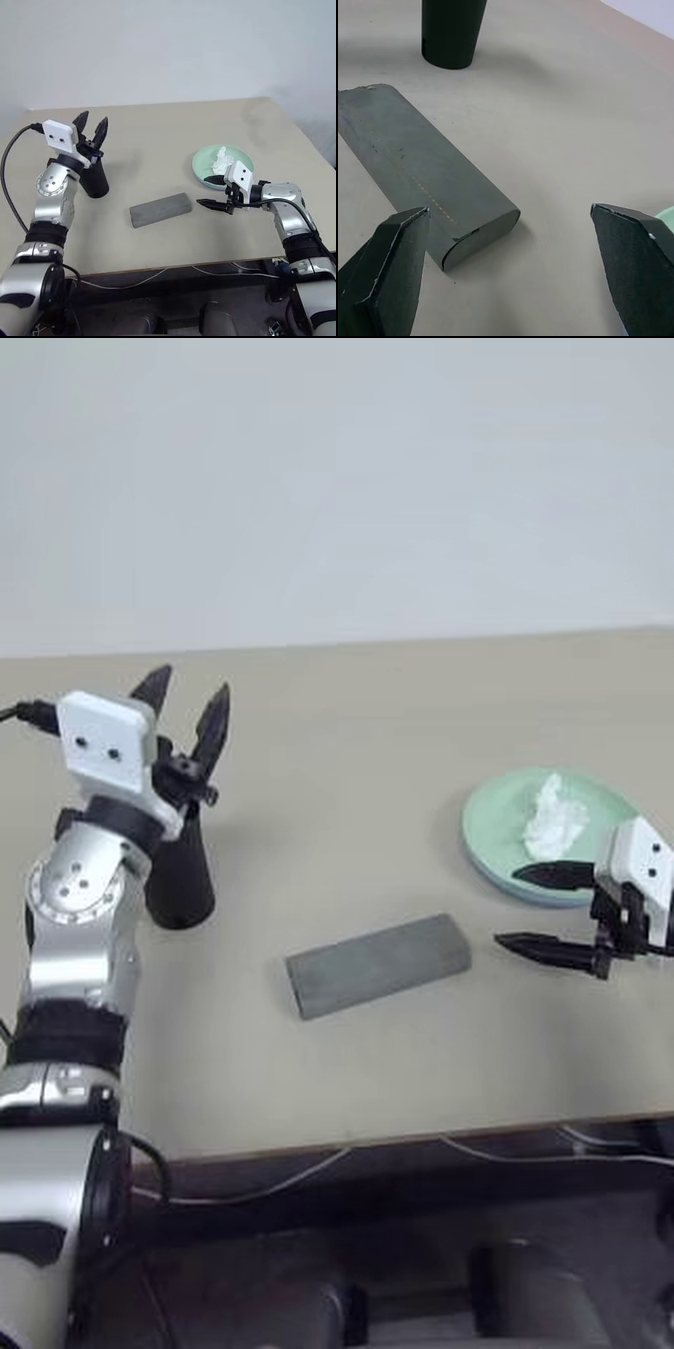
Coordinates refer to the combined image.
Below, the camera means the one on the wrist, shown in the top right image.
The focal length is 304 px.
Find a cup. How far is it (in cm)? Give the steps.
Position in the image: (452, 30)
Edge pixels: (421, 35), (478, 35)
Span in pixels = 478 - 421 = 57 px
Physical span ≈ 5.5 cm
Depth = focal length · physical span / span in pixels = 304 · 5.5 / 57 = 29.3 cm
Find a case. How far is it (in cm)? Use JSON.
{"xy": [423, 181], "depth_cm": 16.1}
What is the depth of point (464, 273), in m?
0.16
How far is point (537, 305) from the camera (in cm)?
15.9
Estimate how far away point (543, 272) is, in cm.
17.3
